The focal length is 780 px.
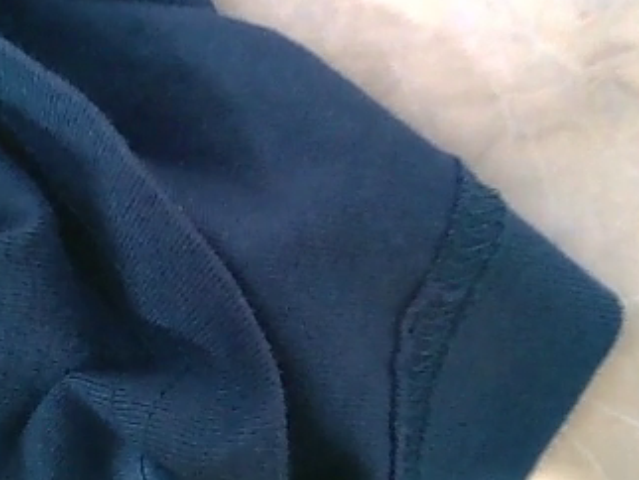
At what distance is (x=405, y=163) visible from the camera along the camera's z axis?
0.336 ft

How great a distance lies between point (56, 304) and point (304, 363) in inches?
1.27

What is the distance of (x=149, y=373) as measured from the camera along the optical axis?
0.314 ft

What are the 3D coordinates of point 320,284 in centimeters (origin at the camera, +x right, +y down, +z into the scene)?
(0.0, 0.6, 9.8)

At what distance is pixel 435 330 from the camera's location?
10.3cm

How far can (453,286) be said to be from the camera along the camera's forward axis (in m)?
0.103

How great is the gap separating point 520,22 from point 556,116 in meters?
0.013

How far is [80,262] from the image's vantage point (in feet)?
0.327

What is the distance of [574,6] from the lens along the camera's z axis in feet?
0.353

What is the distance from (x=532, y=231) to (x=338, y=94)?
1.21 inches

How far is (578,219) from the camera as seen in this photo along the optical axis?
0.360ft

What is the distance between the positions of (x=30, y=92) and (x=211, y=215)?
27mm

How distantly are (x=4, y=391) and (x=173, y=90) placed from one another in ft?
0.146

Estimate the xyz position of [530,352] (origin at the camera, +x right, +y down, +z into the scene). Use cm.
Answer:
(2.7, 1.5, 10.7)

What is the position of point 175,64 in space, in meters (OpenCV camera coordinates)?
(-0.019, -0.023, 0.102)

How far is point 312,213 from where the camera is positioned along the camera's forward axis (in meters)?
0.099

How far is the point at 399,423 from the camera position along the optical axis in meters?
0.101

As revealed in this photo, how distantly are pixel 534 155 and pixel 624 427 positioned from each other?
0.039m
